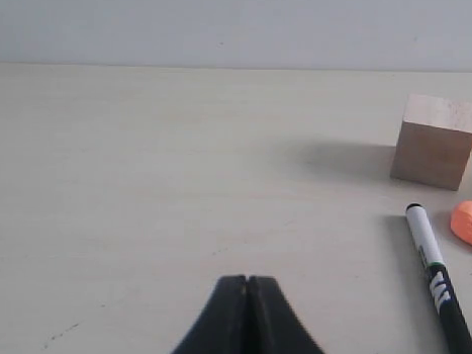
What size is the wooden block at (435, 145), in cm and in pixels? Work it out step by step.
Actual size ≈ 8.0 cm
Endpoints: (427, 183), (445, 99)
Apparent size = sqrt((445 - 427)^2 + (183 - 99)^2) = 86 px
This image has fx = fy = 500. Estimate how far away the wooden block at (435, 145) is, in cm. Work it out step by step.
Depth = focal length * actual size / apparent size = 500 * 8.0 / 86 = 46.5 cm
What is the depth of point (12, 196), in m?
0.429
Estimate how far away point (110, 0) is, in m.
0.614
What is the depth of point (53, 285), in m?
0.349
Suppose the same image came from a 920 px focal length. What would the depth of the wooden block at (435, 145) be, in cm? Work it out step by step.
Depth = focal length * actual size / apparent size = 920 * 8.0 / 86 = 85.6 cm
